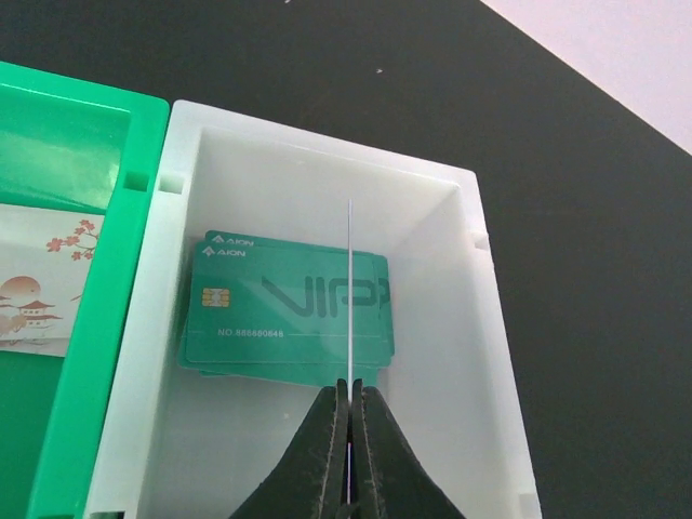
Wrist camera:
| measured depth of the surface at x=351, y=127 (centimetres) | 28.2 |
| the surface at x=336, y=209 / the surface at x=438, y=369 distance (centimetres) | 7.9 |
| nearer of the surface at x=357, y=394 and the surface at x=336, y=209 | surface at x=357, y=394 |
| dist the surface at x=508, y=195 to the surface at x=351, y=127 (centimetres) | 12.4 |
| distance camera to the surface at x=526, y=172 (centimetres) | 32.7 |
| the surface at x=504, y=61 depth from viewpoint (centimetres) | 39.2 |
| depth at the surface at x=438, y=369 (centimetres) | 16.9 |
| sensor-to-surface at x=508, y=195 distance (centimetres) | 30.8 |
